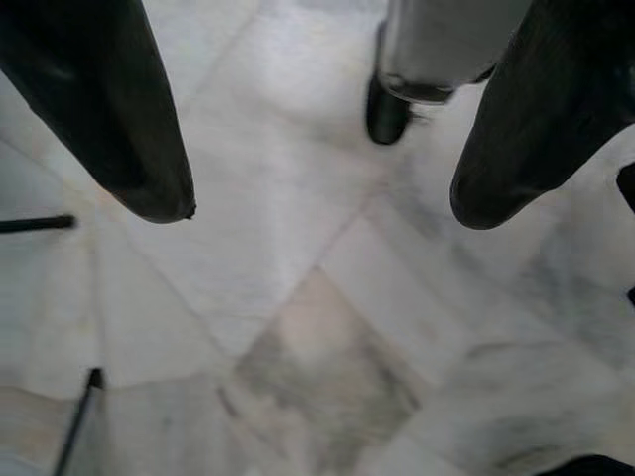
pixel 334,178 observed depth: 632 millimeters
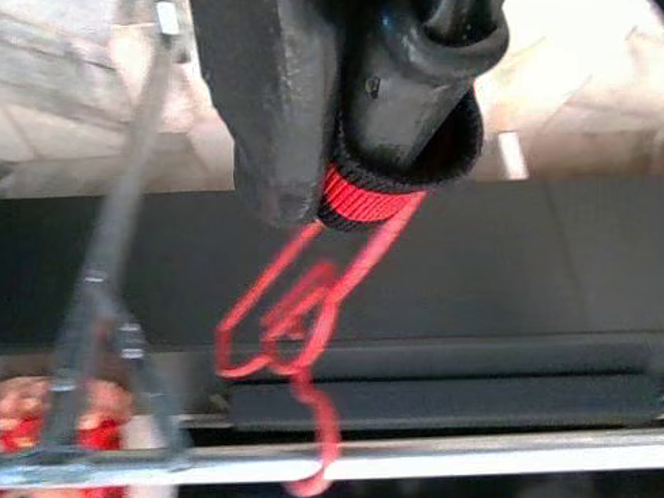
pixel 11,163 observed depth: 1240 millimeters
